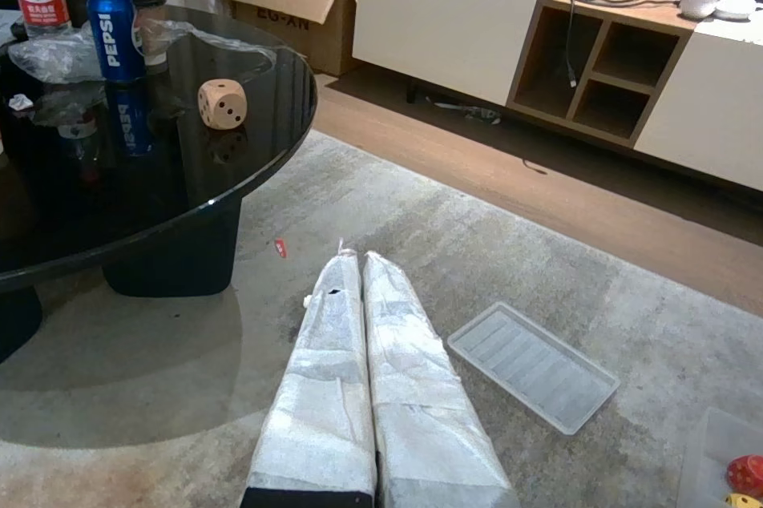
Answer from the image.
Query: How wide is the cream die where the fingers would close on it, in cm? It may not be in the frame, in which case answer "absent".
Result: 6.2
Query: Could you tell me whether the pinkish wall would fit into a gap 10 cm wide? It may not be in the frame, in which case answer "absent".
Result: absent
